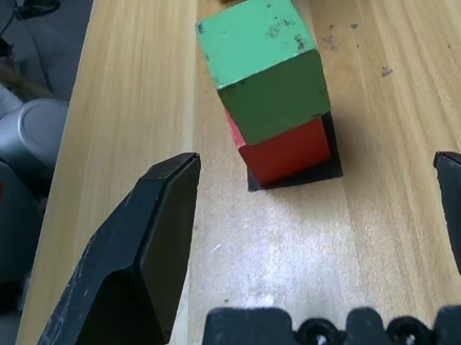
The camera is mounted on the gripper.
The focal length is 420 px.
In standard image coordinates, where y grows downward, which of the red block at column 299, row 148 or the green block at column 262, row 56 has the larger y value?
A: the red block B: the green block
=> A
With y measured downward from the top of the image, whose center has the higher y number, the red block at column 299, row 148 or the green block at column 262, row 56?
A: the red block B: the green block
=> A
